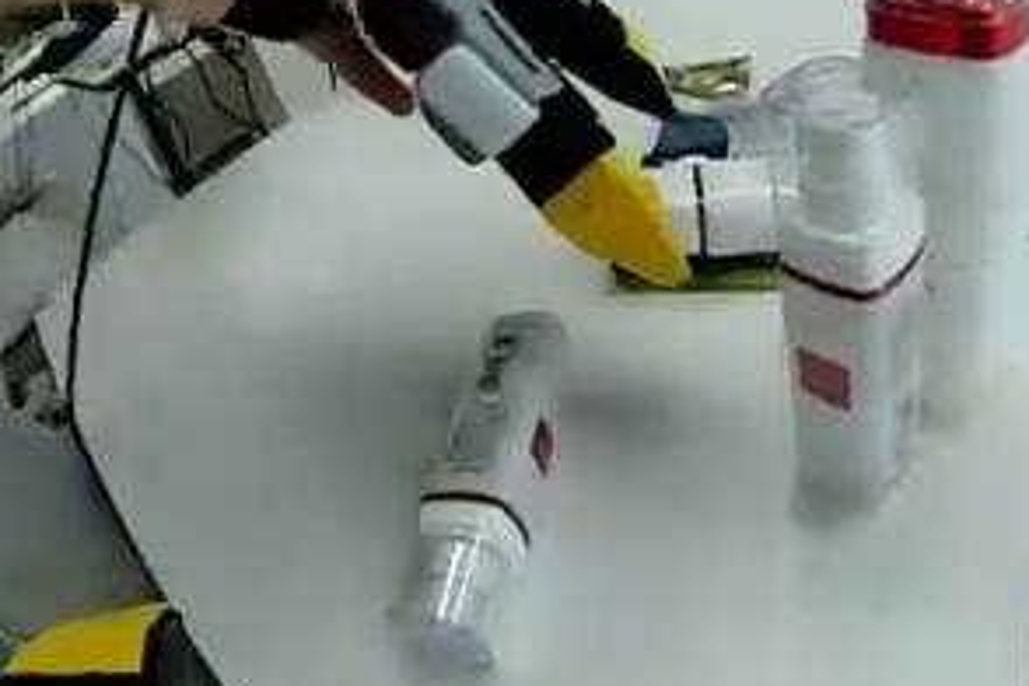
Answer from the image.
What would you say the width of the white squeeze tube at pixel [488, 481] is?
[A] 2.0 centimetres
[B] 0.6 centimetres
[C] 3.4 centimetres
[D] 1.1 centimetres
C

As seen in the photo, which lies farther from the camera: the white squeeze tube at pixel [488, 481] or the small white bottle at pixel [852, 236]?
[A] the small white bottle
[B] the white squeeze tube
B

